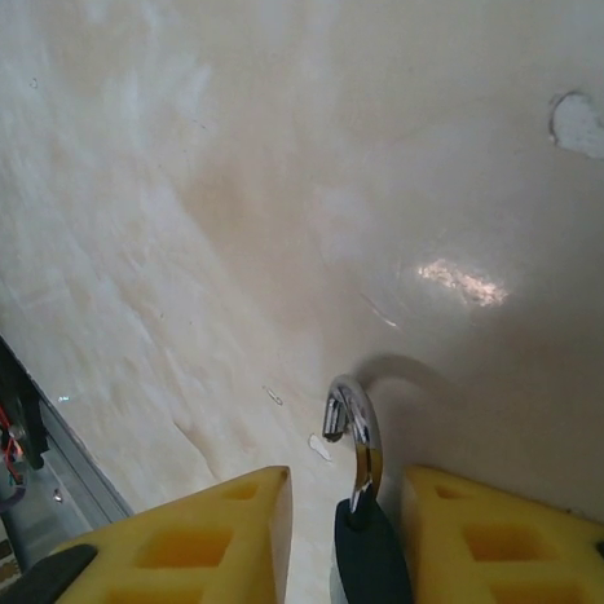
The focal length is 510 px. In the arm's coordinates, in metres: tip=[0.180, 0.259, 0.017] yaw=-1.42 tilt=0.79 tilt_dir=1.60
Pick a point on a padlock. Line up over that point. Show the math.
Padlock: pixel (370, 555)
Spot straight below the gripper: (375, 471)
Gap right in the image: about 0.015 m
Gap up in the image: about 0.004 m
Image right, in the arm's axes = (cos(yaw), sin(yaw)) = (cos(-1.42), sin(-1.42)) = (0.150, -0.989)
Image up, in the arm's axes = (-sin(yaw), cos(yaw)) = (0.989, 0.150)
Move = gap right * image right + gap up * image up = 0.015 * (0.150, -0.989) + 0.004 * (0.989, 0.150) = (0.006, -0.014) m
New position = tip + move = (0.180, 0.259) + (0.006, -0.014) = (0.186, 0.245) m
Length of the move = sqrt(0.006^2 + (-0.014)^2) = 0.015 m
Lined up already (within 0.02 m)? 0.015 < 0.02, so yes
